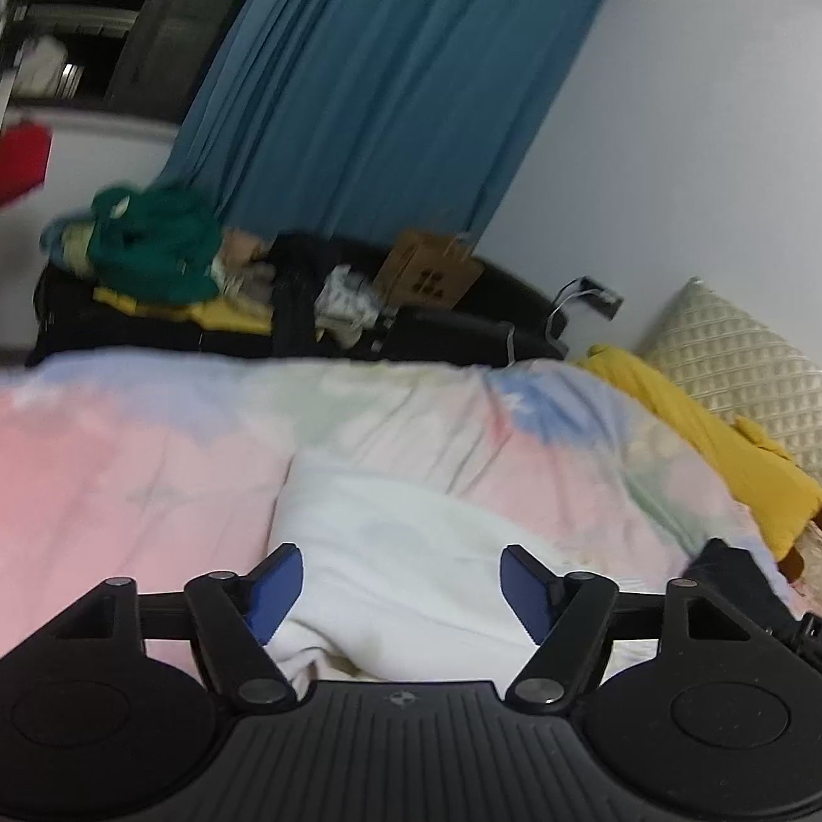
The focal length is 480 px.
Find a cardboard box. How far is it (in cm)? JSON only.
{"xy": [430, 271], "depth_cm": 168.0}
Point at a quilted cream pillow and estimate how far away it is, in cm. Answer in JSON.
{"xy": [777, 385], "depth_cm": 99.9}
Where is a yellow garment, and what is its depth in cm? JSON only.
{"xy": [714, 443], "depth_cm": 94.7}
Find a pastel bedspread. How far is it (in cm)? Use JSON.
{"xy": [81, 480], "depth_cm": 31.8}
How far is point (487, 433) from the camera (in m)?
0.69
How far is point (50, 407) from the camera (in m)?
0.34
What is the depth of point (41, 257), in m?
1.12
